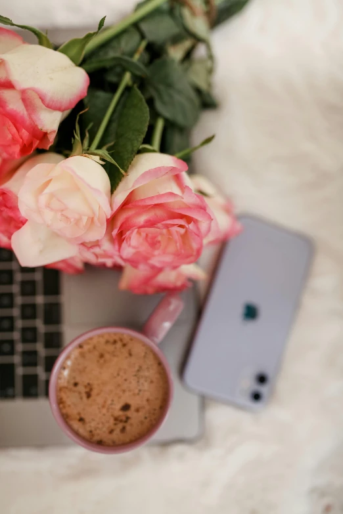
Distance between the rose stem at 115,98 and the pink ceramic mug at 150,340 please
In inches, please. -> about 7 inches
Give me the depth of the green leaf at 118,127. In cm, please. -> about 42 centimetres
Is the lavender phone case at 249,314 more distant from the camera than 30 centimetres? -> yes
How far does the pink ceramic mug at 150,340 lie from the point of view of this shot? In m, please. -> about 0.48 metres
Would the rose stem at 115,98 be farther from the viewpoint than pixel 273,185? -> no
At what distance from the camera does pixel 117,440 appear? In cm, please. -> about 49 centimetres
